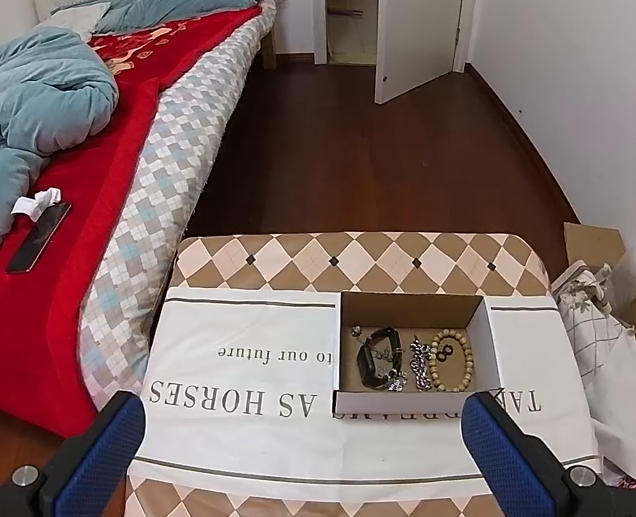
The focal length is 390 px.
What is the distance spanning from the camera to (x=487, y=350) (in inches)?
15.91

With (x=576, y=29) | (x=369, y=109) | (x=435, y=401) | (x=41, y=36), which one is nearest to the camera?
(x=435, y=401)

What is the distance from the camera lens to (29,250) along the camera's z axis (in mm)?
508

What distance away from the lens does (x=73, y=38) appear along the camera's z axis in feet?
2.98

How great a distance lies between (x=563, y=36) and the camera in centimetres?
107.1

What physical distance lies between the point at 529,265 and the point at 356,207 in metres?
0.81

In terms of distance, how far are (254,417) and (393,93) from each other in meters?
1.81

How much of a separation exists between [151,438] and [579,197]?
56.88 inches

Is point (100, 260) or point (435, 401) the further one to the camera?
point (100, 260)

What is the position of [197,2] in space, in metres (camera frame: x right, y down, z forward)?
(-0.557, -1.247, 1.498)

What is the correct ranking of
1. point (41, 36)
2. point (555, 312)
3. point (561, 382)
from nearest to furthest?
point (561, 382) → point (555, 312) → point (41, 36)

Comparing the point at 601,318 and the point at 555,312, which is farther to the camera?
the point at 601,318

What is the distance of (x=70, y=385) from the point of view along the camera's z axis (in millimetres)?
446

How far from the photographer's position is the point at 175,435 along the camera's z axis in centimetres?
39.1

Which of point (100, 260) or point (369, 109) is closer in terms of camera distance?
point (100, 260)

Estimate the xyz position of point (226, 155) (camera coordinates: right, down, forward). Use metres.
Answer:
(-0.375, -0.428, 1.528)

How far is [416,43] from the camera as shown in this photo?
1.73 meters

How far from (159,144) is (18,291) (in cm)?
42.1

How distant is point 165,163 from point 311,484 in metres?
0.63

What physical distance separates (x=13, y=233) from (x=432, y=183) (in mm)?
1326

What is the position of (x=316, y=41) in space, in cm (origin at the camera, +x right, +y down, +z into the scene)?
(0.5, -131.6, 207.3)

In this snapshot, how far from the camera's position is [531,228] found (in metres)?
1.26

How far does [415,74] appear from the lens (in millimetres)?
1879
